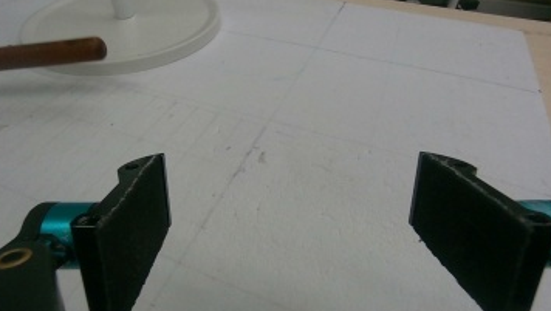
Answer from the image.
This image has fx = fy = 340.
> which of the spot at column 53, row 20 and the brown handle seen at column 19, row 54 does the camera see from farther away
The spot at column 53, row 20.
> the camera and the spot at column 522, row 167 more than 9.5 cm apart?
yes
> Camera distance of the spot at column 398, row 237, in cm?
Around 18.8 cm.
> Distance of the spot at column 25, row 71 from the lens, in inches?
It's roughly 11.6 in from the lens.
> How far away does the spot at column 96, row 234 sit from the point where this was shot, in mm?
The camera is 59 mm from the spot at column 96, row 234.
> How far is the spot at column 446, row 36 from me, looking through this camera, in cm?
Looks like 36.6 cm.
